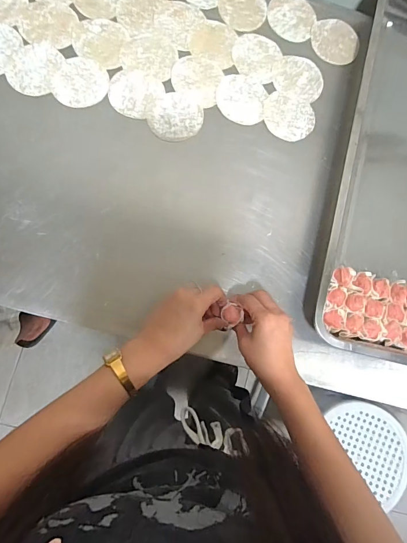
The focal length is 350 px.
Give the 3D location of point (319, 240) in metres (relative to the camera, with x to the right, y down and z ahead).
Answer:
(0.175, -0.046, 0.521)

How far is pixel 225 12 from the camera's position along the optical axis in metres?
0.54

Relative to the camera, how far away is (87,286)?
1.558ft

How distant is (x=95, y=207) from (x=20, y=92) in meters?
0.19

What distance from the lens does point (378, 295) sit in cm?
49.2

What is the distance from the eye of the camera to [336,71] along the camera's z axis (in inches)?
22.00

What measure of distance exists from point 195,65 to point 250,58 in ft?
0.29

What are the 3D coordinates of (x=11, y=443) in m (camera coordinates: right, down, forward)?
(-0.167, 0.150, 0.307)

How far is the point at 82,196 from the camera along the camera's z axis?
0.49 m

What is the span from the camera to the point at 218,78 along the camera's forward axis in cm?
52.4

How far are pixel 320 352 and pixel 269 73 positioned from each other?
43.2 cm

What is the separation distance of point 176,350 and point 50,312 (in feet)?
0.62

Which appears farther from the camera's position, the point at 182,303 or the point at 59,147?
the point at 59,147

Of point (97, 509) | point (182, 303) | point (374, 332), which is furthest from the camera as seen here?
point (374, 332)

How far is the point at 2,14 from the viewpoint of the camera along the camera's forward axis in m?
0.50

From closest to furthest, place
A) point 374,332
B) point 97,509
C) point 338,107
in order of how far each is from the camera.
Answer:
point 97,509
point 374,332
point 338,107

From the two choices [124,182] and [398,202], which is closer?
[124,182]

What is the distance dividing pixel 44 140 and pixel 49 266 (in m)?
0.18

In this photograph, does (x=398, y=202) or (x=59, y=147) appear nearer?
(x=59, y=147)

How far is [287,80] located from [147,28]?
8.91 inches

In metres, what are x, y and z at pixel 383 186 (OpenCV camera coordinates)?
(0.292, -0.138, 0.563)

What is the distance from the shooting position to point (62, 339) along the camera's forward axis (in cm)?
122.0

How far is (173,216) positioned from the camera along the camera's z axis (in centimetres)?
49.2
